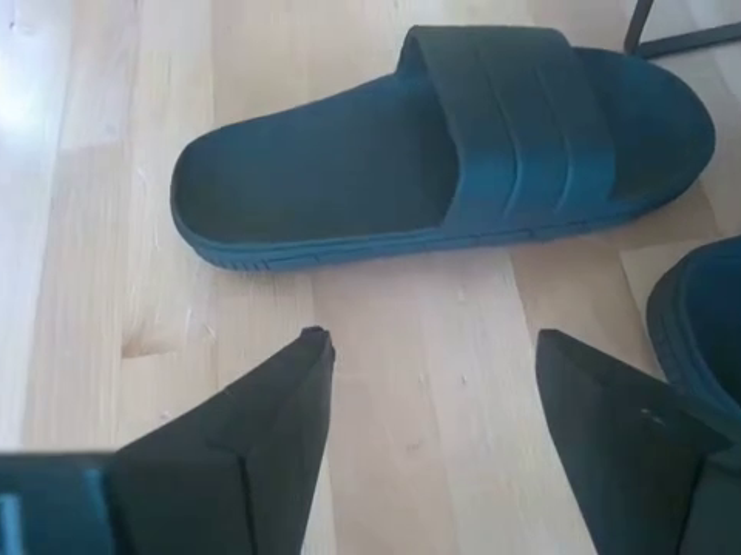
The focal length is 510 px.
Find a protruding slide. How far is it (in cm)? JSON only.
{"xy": [525, 137], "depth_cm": 19.4}
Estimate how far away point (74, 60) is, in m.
0.32
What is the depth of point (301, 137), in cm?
23.9
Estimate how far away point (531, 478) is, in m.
0.20
